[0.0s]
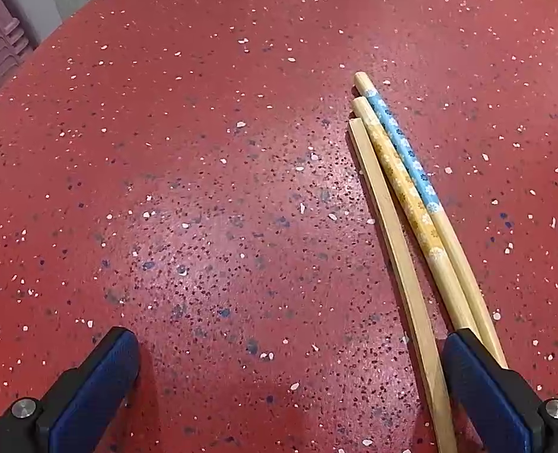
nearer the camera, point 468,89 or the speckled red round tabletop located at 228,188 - The speckled red round tabletop located at 228,188
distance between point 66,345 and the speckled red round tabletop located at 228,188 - 87 mm
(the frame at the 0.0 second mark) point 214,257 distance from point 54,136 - 116 mm
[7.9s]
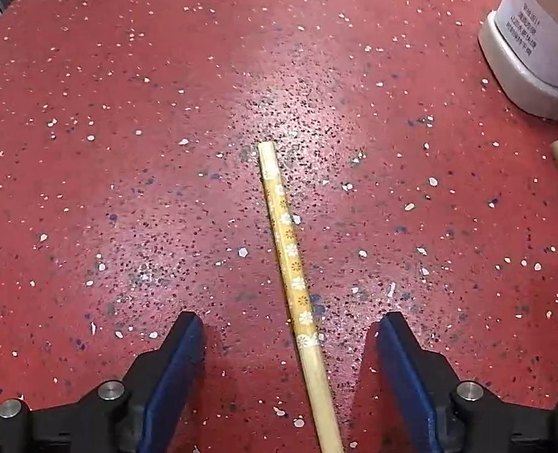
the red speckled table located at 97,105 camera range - 170 mm
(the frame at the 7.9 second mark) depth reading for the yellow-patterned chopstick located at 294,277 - 127 mm
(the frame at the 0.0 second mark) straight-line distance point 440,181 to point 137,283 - 126 mm
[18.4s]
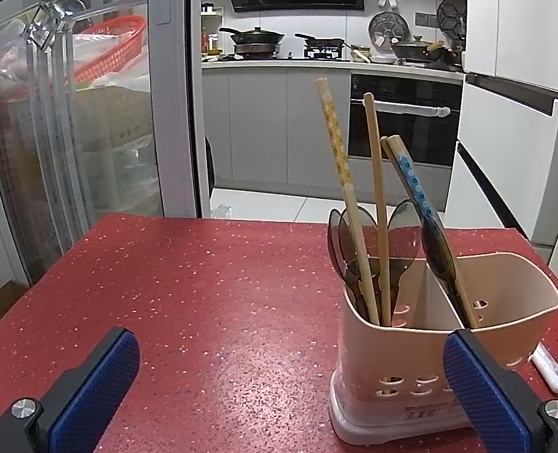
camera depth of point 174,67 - 523 mm
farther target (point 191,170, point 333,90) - Point 333,90
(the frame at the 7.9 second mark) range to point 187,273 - 133 mm
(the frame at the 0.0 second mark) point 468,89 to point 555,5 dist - 265 mm
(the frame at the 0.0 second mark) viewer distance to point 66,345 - 112 mm
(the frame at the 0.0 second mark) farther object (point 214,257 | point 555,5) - Point 555,5
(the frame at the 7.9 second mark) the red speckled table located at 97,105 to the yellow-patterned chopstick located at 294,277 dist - 137 mm
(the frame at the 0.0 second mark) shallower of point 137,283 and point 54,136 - Point 137,283
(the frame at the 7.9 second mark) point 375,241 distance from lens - 136 mm
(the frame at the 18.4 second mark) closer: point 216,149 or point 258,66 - Point 258,66
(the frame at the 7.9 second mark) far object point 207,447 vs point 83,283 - Point 83,283
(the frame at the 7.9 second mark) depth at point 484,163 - 149 mm
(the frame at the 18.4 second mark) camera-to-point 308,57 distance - 1964 mm
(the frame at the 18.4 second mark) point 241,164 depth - 2144 mm
